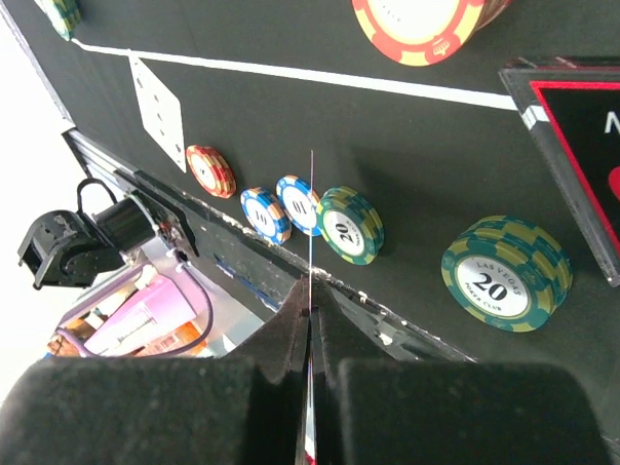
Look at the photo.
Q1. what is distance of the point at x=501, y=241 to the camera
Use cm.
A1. 12.9cm

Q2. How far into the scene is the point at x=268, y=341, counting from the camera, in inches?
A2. 3.5in

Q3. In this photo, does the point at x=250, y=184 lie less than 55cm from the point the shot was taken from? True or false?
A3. True

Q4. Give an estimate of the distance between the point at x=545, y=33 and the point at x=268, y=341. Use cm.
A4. 10.1cm

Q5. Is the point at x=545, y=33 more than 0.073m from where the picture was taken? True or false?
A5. True

